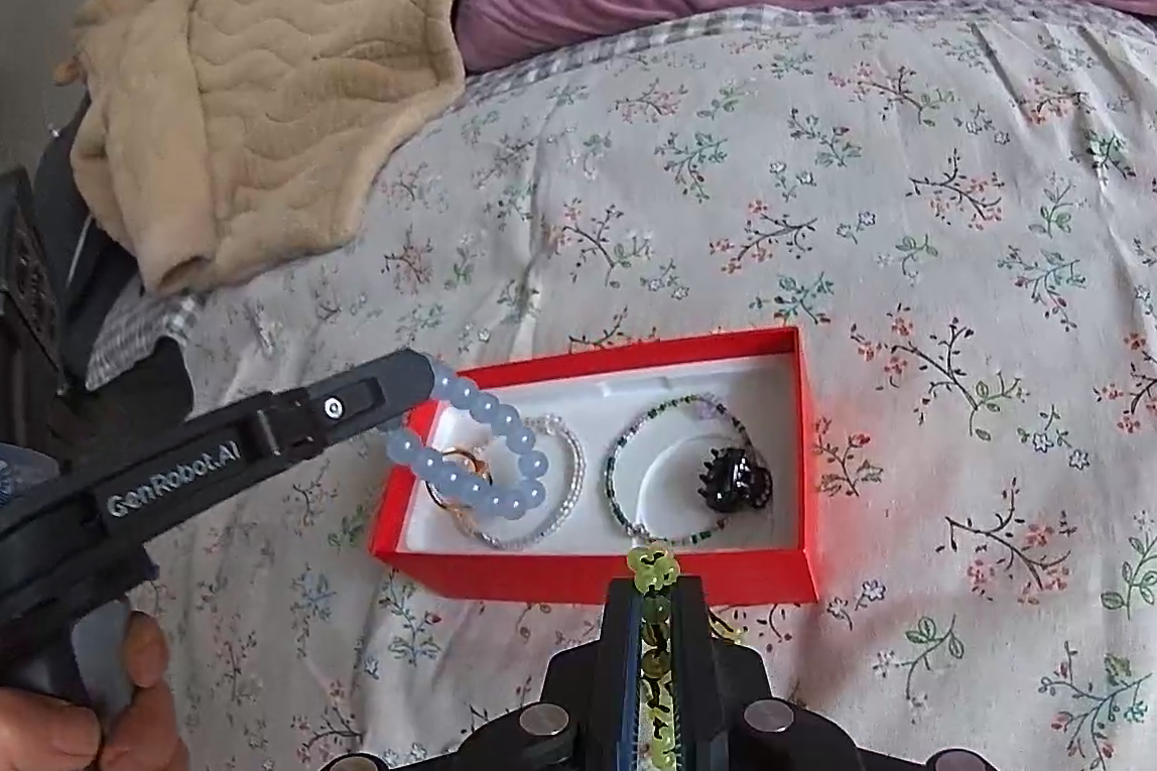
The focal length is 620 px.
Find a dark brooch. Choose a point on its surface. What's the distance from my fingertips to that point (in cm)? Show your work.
Where the fingertips would meet: pixel (664, 609), depth ≈ 12.9 cm
Dark brooch: pixel (735, 479), depth ≈ 21.8 cm
Ahead = object depth − fingertip depth = 21.8 − 12.9 = 8.9 cm
Right of the fingertips ≈ 2.6 cm
Down from the fingertips ≈ -2.2 cm
Distance = √(ahead² + right² + down²) = √(8.9² + 2.6² + (-2.2)²) = 9.5 cm
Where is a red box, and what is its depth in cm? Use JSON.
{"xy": [757, 574], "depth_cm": 20.8}
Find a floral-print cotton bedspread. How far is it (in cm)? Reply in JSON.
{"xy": [1149, 370], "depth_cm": 21.4}
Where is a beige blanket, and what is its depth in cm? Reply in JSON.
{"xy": [253, 97], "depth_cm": 58.5}
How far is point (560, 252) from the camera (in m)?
0.372
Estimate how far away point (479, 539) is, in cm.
25.4
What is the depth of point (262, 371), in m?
0.505
